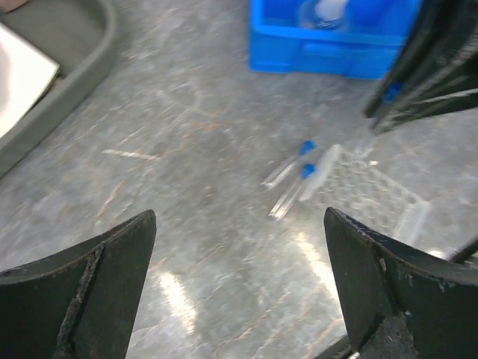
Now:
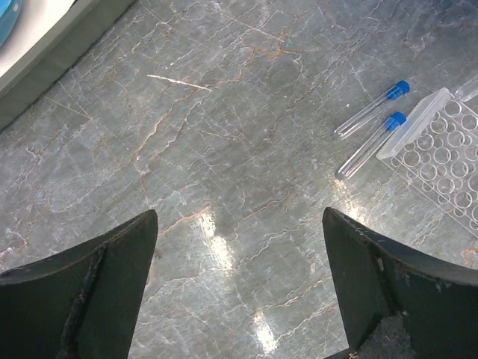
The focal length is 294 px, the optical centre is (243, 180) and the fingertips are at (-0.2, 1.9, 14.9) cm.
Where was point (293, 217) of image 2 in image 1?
[238, 257]
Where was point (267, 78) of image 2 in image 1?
[205, 146]
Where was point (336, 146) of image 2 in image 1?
[266, 194]
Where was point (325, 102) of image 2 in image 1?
[253, 160]
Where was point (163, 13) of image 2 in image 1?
[115, 100]
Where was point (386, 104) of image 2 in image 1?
[299, 158]
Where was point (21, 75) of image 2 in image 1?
out of view
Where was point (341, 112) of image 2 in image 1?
[266, 167]
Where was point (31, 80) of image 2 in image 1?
out of view
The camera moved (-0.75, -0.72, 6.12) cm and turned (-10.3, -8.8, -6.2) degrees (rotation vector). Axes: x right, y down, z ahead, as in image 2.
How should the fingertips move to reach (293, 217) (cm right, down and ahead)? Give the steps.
Same point in image 1: (238, 257)
Lens distortion: small
With the camera's turn undone = (238, 257) rotated by (10.3, 8.8, 6.2) degrees = (278, 204)
Parallax in x = 278 - 293 = -15 px
Pixels from centre = 278 - 243 = 35 px
Depth = (focal length * move right - pixels from centre * move ahead) / parallax = (294 * (-0.75) - 35 * 6.12) / (-15) = (-220.5 - 214.2) / (-15) = -434.7 / (-15) = 29.0 cm
Right of the camera = (x - centre x) * depth / focal length = (293 - 243) * 29.0 / 294 = 4.9 cm
Down from the camera = (y - centre y) * depth / focal length = (217 - 180) * 29.0 / 294 = 3.6 cm
From the fingertips = (right, down, depth) - fingertips = (4.9, 3.6, 29.0) - (-0.2, 1.9, 14.9) = (5.1, 1.7, 14.1) cm
Would the fingertips close on that exact spot? no
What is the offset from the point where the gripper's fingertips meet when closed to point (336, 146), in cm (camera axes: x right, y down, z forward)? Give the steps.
Same point in image 1: (266, 194)
Lens distortion: small
With the camera's turn undone = (266, 194) rotated by (10.3, 8.8, 6.2) degrees = (314, 146)
Parallax in x = 314 - 336 = -22 px
Pixels from centre = 314 - 243 = 71 px
Depth = (focal length * move right - pixels from centre * move ahead) / parallax = (294 * (-0.75) - 71 * 6.12) / (-22) = (-220.5 - 434.52) / (-22) = -655.02 / (-22) = 29.8 cm
Right of the camera = (x - centre x) * depth / focal length = (336 - 243) * 29.8 / 294 = 9.4 cm
Down from the camera = (y - centre y) * depth / focal length = (146 - 180) * 29.8 / 294 = -3.4 cm
From the fingertips = (right, down, depth) - fingertips = (9.4, -3.4, 29.8) - (-0.2, 1.9, 14.9) = (9.6, -5.3, 14.9) cm
Would the fingertips close on that exact spot? no
